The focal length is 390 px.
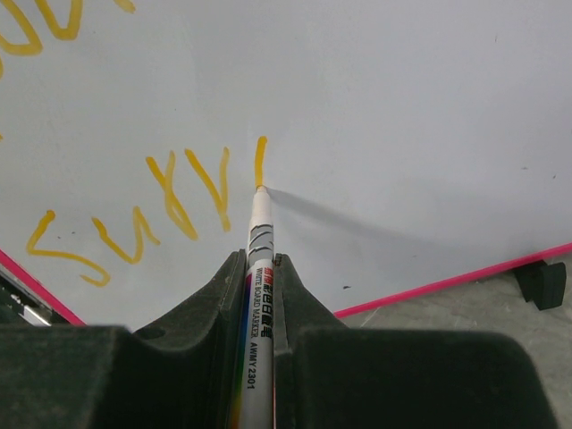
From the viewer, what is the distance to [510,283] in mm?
246

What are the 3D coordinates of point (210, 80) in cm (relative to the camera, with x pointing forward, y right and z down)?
(14.9, -2.9, -5.2)

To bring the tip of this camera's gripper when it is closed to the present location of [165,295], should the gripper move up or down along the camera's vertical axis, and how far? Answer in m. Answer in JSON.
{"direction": "down", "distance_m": 0.029}

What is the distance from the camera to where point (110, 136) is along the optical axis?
161 millimetres

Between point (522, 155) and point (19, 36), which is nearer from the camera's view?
point (19, 36)

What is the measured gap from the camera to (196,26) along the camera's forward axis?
137 mm

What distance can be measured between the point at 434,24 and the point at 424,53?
1.0 cm

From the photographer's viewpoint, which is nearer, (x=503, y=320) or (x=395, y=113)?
(x=395, y=113)

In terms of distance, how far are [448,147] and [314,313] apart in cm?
12.2

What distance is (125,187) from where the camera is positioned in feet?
0.580

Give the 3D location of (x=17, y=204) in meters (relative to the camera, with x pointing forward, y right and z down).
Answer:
(0.179, -0.127, -0.005)

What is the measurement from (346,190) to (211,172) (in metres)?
0.064

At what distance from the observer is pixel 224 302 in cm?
9.2

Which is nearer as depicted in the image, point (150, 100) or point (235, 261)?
point (235, 261)

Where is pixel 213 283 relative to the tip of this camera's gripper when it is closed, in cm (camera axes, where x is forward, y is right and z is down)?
(-4.4, -1.0, 0.1)

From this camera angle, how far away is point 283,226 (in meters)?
0.196

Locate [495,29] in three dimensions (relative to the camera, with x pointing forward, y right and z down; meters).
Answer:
(0.144, 0.077, -0.069)

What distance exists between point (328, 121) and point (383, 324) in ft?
0.506

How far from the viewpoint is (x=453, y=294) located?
252 mm

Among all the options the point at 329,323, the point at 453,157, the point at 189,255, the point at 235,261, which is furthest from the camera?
the point at 189,255

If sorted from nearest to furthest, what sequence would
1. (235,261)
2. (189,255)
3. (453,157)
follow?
(235,261) < (453,157) < (189,255)

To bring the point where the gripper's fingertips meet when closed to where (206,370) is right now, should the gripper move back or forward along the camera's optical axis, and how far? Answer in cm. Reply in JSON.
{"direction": "back", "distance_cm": 8.2}

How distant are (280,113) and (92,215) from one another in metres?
0.105

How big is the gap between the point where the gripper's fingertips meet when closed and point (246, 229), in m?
0.049

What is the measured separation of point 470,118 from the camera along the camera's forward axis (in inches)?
6.53

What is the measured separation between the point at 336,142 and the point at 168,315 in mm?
111

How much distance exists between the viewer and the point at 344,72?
150mm
